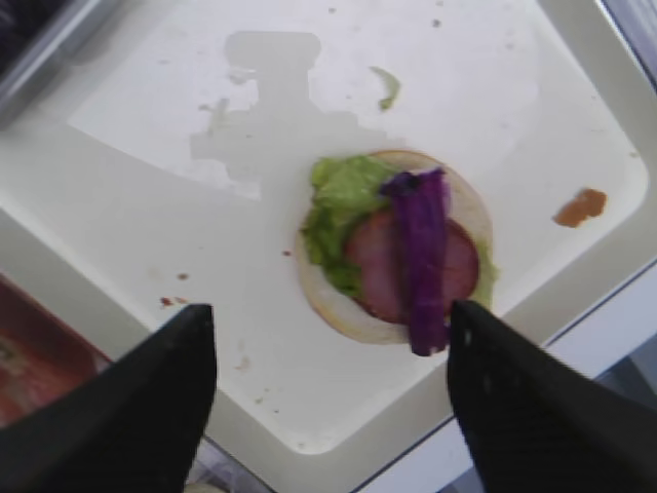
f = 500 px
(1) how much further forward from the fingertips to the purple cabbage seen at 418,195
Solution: ~3.1 inches
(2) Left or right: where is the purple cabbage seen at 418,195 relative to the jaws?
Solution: right
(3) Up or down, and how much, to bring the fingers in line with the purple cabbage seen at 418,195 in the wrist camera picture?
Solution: 0.4 inches up
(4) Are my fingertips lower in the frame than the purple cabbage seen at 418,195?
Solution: yes
